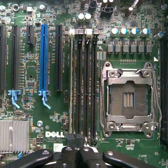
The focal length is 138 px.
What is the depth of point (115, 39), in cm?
19.2
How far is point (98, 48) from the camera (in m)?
0.193
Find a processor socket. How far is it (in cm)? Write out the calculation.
Position in the image: (128, 100)
Edges: (128, 131), (129, 69)
Size in the image = sqrt((129 - 128)^2 + (131 - 69)^2) = 62 px
Real size ≈ 8.4 cm
Depth = focal length * real size / size in the image = 138 * 8.4 / 62 = 18.7 cm
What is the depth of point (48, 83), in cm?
19.4
